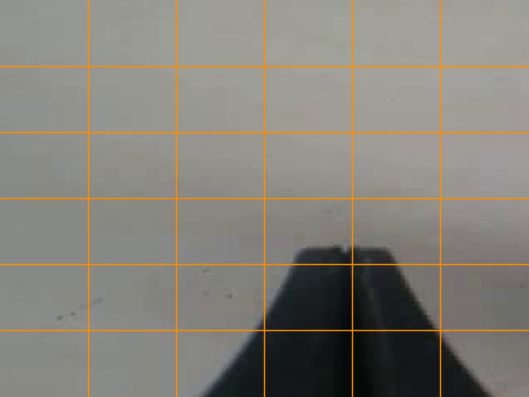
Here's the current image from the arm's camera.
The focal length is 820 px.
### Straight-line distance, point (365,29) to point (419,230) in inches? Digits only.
6.9

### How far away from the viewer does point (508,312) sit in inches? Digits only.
13.7

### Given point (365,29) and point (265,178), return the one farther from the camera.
point (365,29)

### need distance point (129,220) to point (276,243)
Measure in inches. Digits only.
2.6

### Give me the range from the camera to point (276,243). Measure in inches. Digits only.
14.7

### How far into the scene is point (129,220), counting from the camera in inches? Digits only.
15.1

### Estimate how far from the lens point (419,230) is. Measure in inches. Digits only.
15.0

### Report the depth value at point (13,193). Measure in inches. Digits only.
15.5

